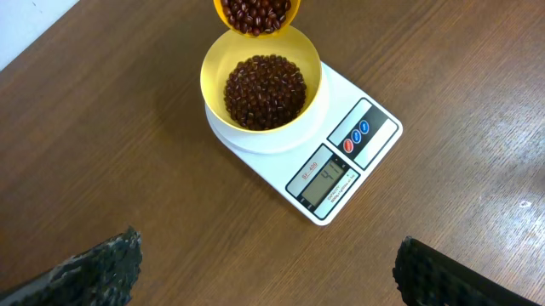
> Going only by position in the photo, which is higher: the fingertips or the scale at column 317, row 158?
The scale at column 317, row 158
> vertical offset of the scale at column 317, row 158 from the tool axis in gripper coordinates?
7 cm down
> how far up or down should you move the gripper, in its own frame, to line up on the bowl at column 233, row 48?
4 cm up
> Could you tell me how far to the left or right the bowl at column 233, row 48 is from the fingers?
4 cm to the left
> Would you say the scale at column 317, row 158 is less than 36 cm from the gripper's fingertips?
Yes
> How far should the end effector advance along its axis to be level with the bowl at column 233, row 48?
25 cm
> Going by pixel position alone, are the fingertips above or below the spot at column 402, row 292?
Above
